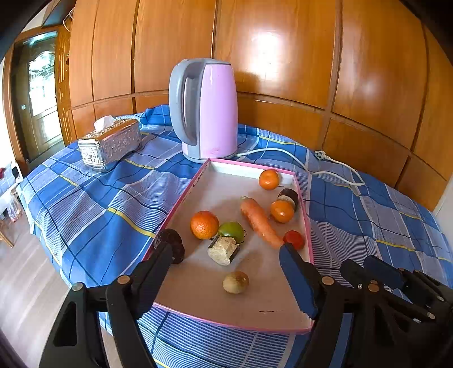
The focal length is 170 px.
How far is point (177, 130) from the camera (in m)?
0.312
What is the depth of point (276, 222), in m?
0.263
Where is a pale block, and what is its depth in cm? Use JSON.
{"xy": [224, 249], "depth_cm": 18.7}
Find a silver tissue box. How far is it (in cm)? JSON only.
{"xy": [110, 144], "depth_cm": 36.0}
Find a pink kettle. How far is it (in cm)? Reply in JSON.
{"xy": [207, 107], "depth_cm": 32.4}
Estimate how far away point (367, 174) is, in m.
0.441
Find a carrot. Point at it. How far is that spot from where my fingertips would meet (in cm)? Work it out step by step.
Where the fingertips would meet: pixel (224, 241), depth ≈ 13.1 cm
Carrot: pixel (259, 222), depth ≈ 23.5 cm
Forward = object depth - fingertip depth = 23.5 - 13.1 = 10.4 cm
Right of the fingertips ≈ 4.8 cm
Down from the fingertips ≈ 0.1 cm
Straight-line distance = √(forward² + right² + down²) = √(10.4² + 4.8² + 0.1²) = 11.5 cm
